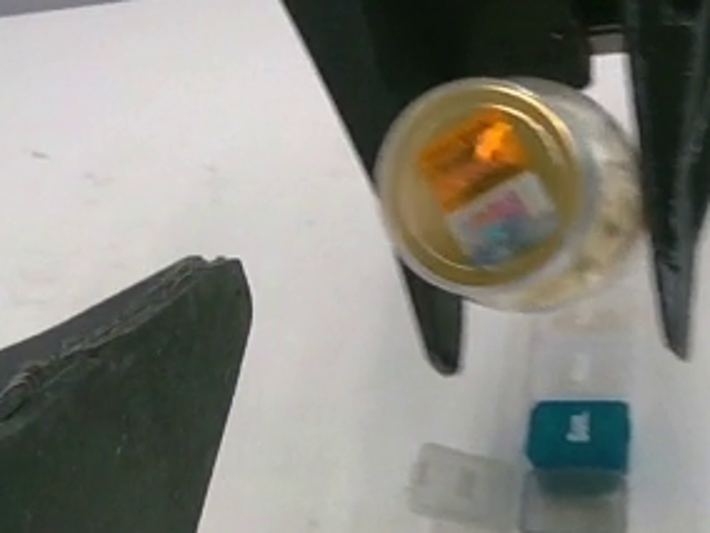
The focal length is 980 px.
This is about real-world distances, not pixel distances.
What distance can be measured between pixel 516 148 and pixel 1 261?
460 mm

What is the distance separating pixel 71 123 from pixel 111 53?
71mm

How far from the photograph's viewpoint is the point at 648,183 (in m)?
0.204

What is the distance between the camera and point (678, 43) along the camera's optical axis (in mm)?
192

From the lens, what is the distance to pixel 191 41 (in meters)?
0.678

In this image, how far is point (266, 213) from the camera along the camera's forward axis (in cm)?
54.4

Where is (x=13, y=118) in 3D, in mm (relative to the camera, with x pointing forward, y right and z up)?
(672, -218, 97)

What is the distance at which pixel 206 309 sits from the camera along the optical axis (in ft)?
0.466

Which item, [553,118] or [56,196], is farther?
[56,196]

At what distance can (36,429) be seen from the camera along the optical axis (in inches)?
3.87

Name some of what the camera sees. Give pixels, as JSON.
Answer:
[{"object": "round clear bottle", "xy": [503, 188]}]

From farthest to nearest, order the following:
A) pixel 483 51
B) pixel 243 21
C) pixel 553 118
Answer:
pixel 243 21 > pixel 483 51 > pixel 553 118

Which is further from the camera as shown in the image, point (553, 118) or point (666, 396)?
point (666, 396)

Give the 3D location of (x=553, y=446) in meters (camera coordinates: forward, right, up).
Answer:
(0.378, 0.077, -0.069)

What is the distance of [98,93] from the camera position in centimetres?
66.5

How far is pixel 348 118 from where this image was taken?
22.4 centimetres

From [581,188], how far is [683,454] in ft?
0.803

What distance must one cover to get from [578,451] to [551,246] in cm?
21.8
